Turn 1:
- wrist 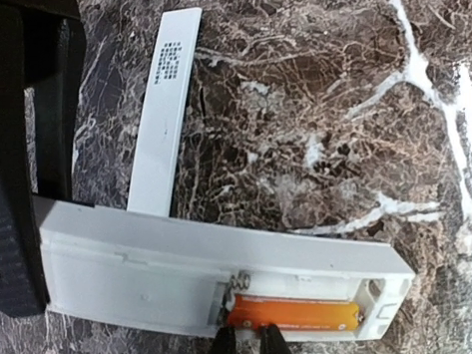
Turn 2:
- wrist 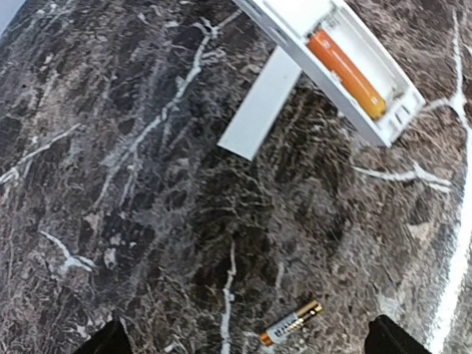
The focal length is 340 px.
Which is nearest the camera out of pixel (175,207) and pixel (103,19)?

I'd say pixel (175,207).

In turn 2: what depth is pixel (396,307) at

I'd say 19.0 centimetres.

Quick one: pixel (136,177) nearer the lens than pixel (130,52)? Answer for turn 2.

yes

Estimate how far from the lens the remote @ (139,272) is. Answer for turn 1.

8.2 centimetres from the camera.

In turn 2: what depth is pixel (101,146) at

Maybe 28.3 centimetres.

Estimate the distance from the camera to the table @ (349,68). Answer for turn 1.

I'd estimate 15.9 centimetres.

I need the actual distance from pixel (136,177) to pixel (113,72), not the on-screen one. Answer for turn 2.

Somewhere around 11.8 centimetres.

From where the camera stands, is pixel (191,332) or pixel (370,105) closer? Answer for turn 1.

Looks like pixel (191,332).

